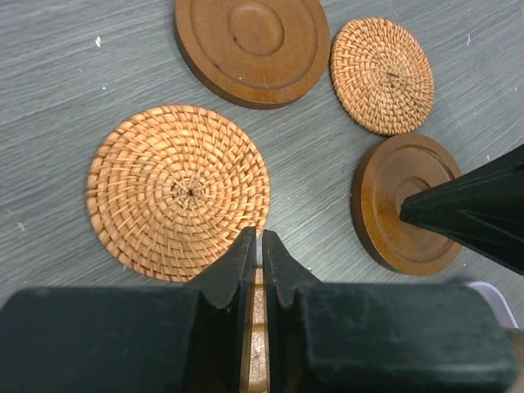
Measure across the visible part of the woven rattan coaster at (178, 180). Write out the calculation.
Physical size ≈ 10.6 cm
Edge pixels: (99, 238), (250, 139)
Size in pixels = √((250 − 99)² + (238 − 139)²) = 181 px
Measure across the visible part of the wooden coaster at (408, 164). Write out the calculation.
Physical size ≈ 10.3 cm
Edge pixels: (406, 135), (406, 273)
Size in pixels = 273 − 135 = 138 px
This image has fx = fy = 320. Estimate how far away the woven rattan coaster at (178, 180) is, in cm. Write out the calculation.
Distance = focal length × physical size / size in pixels = 320 × 10.6 / 181 = 18.7 cm
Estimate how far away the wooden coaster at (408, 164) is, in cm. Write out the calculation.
Distance = focal length × physical size / size in pixels = 320 × 10.3 / 138 = 23.9 cm
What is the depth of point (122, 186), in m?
0.179
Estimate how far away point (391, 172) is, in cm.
23.8
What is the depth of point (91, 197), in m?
0.173
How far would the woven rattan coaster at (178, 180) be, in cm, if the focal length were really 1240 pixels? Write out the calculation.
Distance = focal length × physical size / size in pixels = 1240 × 10.6 / 181 = 72.6 cm
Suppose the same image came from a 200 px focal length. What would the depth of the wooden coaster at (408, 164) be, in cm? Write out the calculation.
Distance = focal length × physical size / size in pixels = 200 × 10.3 / 138 = 14.9 cm
